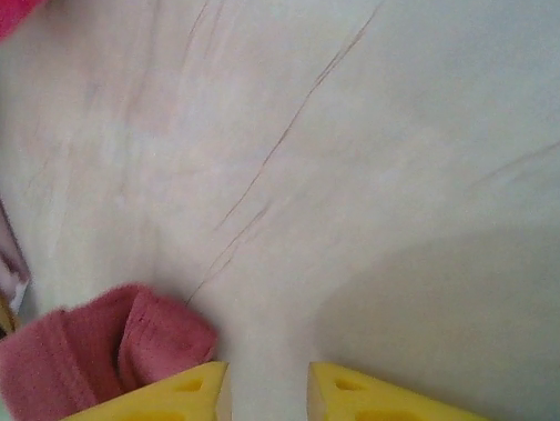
Question: Estimate the distance between the camera and the surface at (388, 118). Report lengths in inches.
Answer: 2.9 inches

Question: Estimate the distance between the camera and the surface at (176, 230). Report lengths in inches.
Answer: 4.8 inches

Question: Estimate the distance between the camera and the surface at (48, 143). Report lengths in inches.
Answer: 6.8 inches

Question: Estimate the distance between the camera and the surface at (118, 267). Report lengths in inches.
Answer: 5.9 inches

Question: Estimate the distance between the camera and the surface at (177, 350). Report lengths in inches.
Answer: 4.3 inches

Question: Estimate the distance between the camera and the surface at (420, 133). Report lengths in inches.
Answer: 2.8 inches

Question: how far is the surface at (388, 118) from the surface at (469, 108) in real life
Report lengths in inches.
Answer: 0.5 inches

Question: how far away is the surface at (469, 108) from the camera in this shot
Report lengths in inches.
Answer: 2.6 inches

